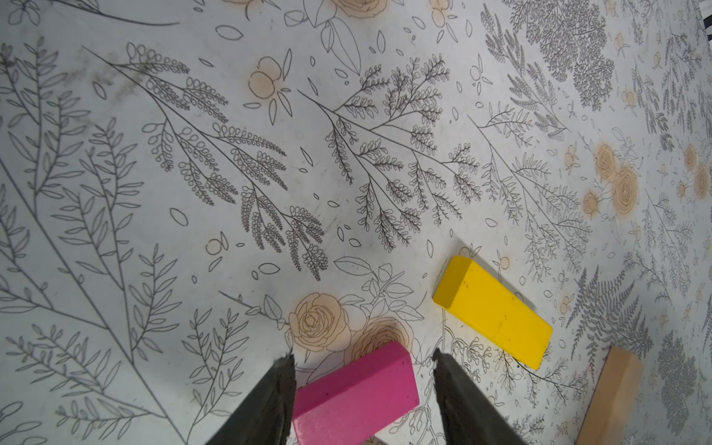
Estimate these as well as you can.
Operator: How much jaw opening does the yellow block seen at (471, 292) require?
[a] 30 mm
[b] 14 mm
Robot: a
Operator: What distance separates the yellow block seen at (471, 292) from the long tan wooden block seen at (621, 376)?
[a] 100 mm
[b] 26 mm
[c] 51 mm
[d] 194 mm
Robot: d
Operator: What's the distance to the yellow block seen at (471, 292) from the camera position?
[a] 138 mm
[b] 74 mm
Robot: a
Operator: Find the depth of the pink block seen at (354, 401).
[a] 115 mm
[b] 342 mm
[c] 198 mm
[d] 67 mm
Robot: a
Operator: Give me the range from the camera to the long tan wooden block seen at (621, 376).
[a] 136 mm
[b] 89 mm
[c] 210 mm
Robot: c
